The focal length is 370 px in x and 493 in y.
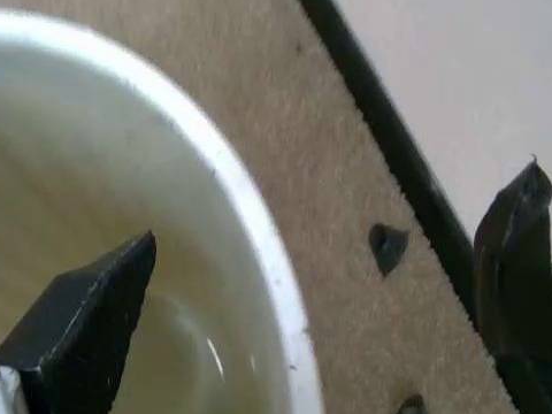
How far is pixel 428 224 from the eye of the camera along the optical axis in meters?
0.432

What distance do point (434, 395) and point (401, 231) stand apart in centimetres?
14.0

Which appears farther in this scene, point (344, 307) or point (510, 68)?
point (344, 307)

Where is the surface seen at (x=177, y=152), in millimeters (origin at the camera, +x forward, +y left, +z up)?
(165, 43, 18)

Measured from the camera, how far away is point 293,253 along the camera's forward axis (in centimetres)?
42.7

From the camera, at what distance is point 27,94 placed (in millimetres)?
173

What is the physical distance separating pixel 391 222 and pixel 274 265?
338mm

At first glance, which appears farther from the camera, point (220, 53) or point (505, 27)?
point (220, 53)

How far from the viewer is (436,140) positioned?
1.266 feet

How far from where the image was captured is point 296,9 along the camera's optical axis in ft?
1.700

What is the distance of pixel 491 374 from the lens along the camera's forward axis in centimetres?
40.3

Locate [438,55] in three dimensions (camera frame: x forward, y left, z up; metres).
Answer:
(0.346, -0.149, 0.104)

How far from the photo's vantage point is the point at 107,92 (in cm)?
16.5

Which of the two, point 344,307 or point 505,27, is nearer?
point 505,27

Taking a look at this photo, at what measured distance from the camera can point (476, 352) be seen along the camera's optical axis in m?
0.408

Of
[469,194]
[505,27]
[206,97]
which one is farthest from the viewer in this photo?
[206,97]

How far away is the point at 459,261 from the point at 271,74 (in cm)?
28.3

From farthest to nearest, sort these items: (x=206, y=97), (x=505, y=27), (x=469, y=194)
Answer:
(x=206, y=97) > (x=469, y=194) > (x=505, y=27)

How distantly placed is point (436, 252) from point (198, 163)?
0.357 meters

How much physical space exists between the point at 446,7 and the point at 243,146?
0.242 metres

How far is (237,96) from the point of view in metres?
0.477

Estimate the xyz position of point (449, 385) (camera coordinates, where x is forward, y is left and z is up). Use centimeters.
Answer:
(39.6, -18.9, -14.6)

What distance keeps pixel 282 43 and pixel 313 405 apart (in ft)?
1.429
